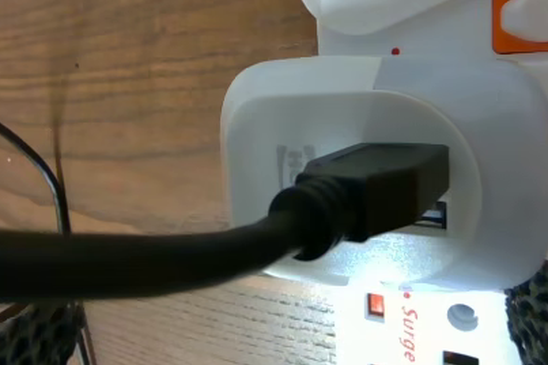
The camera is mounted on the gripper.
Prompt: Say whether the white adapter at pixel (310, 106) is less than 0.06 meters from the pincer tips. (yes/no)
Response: Yes

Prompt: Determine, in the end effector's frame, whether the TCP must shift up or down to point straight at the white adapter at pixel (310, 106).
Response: Up

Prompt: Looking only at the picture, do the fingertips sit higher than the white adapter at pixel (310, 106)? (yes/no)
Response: No

